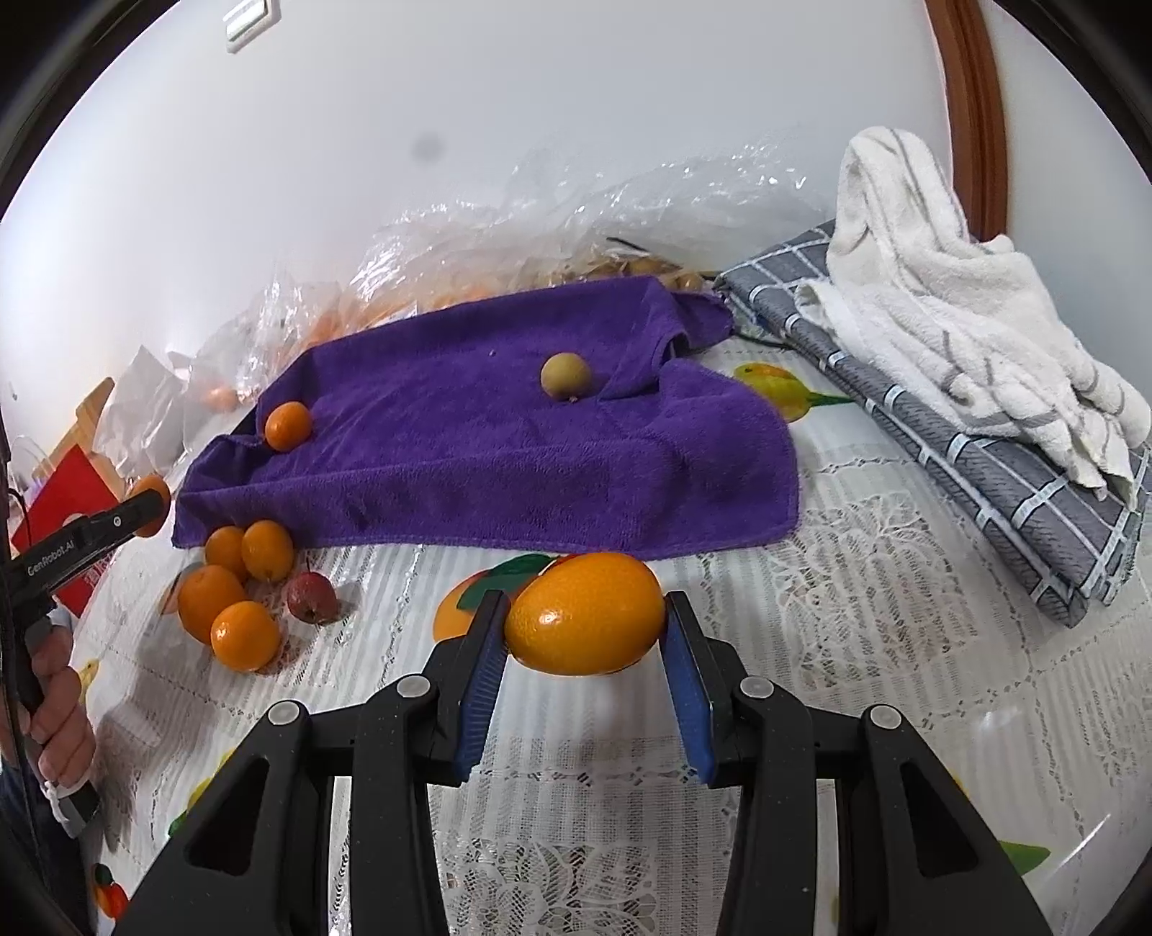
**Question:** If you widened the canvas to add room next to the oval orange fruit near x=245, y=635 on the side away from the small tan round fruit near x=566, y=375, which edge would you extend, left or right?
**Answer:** Left.

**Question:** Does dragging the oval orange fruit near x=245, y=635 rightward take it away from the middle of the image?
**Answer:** No.

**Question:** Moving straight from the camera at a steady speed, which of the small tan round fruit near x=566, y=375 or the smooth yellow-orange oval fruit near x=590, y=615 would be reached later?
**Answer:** The small tan round fruit.

